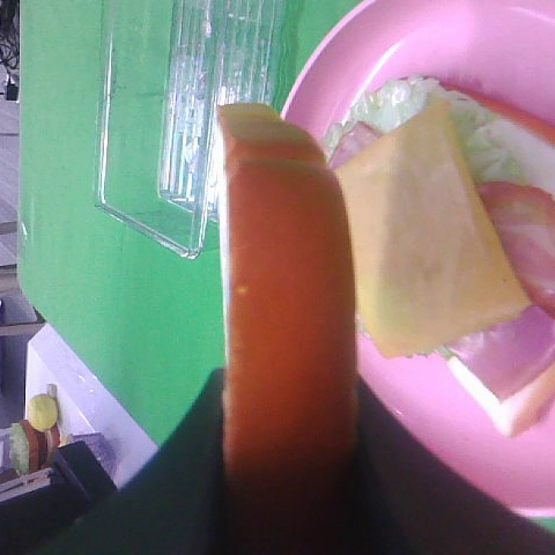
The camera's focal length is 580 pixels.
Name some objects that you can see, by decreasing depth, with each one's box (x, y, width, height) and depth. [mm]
yellow lemon: [28, 394, 31, 37], 1324 mm
clear plastic container: [96, 0, 191, 258], 423 mm

